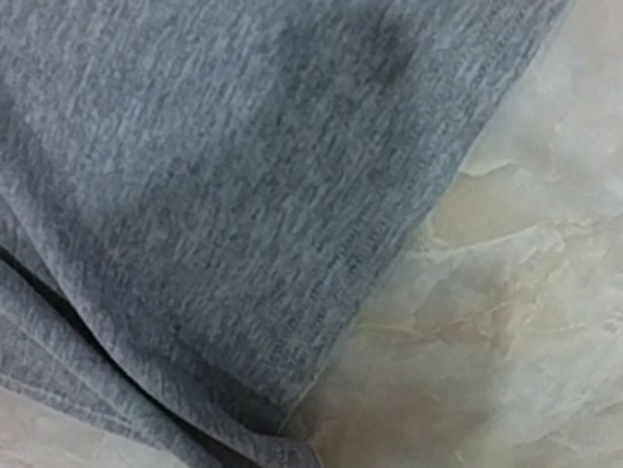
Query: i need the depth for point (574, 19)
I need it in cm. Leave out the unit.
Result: 16.6
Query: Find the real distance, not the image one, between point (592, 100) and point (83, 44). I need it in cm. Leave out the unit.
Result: 15.5
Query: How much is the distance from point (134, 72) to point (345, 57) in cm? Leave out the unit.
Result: 6.1
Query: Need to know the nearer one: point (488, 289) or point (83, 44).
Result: point (83, 44)
